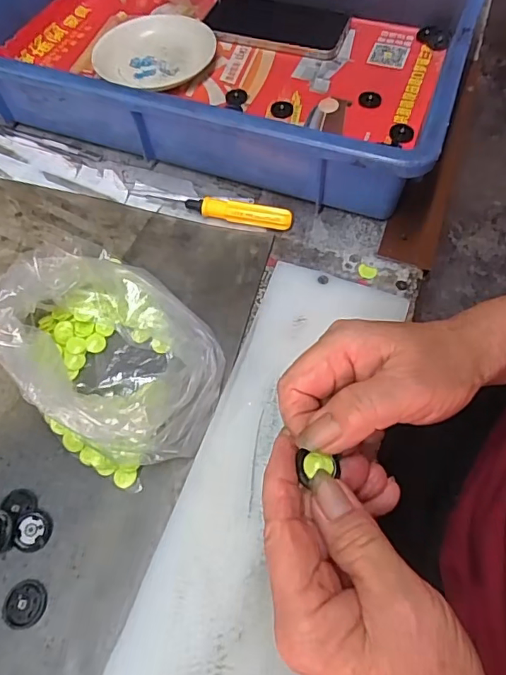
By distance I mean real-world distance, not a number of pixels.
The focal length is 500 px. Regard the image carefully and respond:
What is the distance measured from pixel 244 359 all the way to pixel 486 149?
1186 millimetres

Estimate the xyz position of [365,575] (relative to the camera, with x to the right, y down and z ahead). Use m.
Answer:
(0.042, 0.087, 0.202)

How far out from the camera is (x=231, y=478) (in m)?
0.289

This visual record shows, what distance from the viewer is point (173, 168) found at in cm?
40.6

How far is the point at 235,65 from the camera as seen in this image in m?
0.458

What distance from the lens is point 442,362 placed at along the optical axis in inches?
9.18

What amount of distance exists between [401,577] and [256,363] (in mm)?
151

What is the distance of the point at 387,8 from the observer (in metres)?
0.483

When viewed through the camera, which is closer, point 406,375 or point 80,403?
point 406,375

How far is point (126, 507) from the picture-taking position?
28.9cm

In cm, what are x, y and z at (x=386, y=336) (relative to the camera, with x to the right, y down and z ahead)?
(6.1, -0.2, 23.5)

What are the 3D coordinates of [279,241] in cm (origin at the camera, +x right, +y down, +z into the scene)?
(2.0, -7.4, 37.1)

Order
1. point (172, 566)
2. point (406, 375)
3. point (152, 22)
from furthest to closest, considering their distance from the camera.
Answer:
point (152, 22) → point (172, 566) → point (406, 375)

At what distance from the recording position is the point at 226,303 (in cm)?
34.7

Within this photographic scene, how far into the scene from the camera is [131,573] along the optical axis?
274 mm

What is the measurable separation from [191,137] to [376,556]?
0.946ft

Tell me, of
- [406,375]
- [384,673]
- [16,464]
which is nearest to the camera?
[384,673]

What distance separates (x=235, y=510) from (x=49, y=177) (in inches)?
12.06

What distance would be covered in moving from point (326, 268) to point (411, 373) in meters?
0.147

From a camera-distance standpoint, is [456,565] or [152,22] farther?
[152,22]

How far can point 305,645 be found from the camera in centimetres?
19.0

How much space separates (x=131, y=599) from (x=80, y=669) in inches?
1.36
